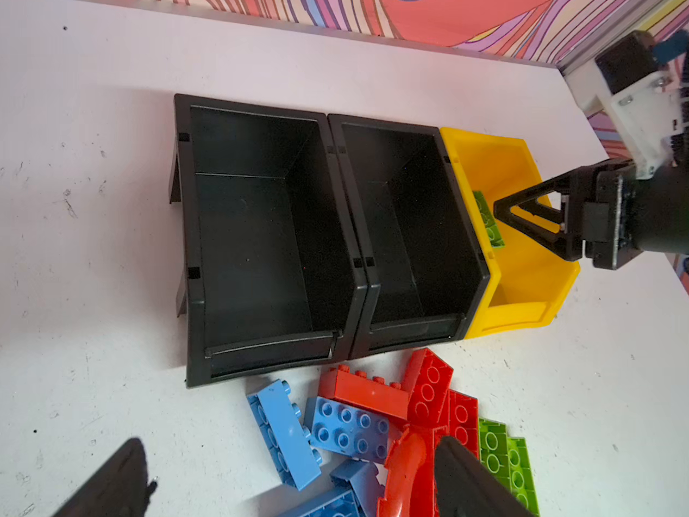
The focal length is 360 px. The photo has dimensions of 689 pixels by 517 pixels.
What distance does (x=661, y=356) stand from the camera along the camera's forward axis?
534 millimetres

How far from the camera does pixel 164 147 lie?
0.30 meters

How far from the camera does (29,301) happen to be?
216 mm

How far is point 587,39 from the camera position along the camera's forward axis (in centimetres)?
74.2

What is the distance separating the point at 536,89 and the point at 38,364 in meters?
0.75

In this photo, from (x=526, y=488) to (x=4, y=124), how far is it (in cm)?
51.6

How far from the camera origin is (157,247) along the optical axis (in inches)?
10.60

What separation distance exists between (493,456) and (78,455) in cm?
32.2

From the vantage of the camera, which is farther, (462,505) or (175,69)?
(175,69)

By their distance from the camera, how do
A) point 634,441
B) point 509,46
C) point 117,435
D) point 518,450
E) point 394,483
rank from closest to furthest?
point 117,435
point 394,483
point 518,450
point 634,441
point 509,46

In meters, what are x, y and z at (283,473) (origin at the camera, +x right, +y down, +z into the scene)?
(-0.045, 0.143, 0.259)

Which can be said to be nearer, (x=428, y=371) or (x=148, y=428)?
(x=148, y=428)

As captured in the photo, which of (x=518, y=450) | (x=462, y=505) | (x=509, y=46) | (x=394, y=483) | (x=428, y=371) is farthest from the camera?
(x=509, y=46)

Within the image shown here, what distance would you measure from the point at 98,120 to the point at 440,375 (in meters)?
0.36

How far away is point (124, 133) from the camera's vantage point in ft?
0.95

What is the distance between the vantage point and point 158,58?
33.3 cm

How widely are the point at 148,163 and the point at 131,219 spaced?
53mm

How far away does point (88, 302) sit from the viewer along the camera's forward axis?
0.23 m

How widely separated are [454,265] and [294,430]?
19.0cm

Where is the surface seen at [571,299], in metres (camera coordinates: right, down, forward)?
(0.270, 0.046, 0.493)

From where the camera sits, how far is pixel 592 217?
302 millimetres

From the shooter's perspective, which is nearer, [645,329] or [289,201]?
[289,201]

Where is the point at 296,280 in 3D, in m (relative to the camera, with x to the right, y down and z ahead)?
(-0.043, 0.018, 0.315)
